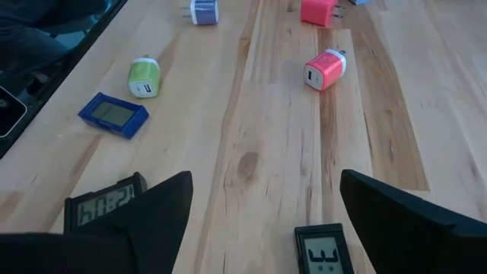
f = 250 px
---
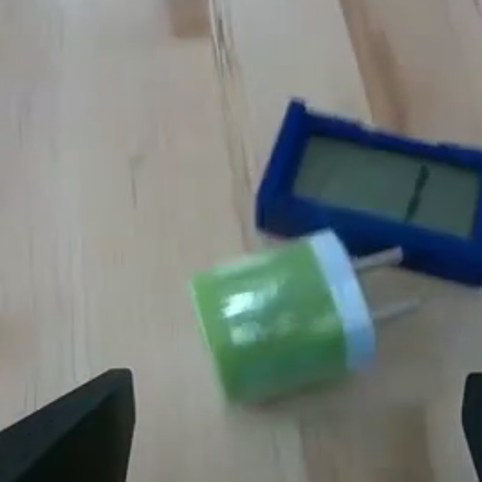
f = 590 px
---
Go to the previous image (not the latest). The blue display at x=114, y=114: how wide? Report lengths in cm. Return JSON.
{"value_cm": 3.7}
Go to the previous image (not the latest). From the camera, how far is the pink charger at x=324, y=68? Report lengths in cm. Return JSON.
{"value_cm": 25.3}
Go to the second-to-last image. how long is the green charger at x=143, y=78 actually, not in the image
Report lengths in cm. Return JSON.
{"value_cm": 4.7}
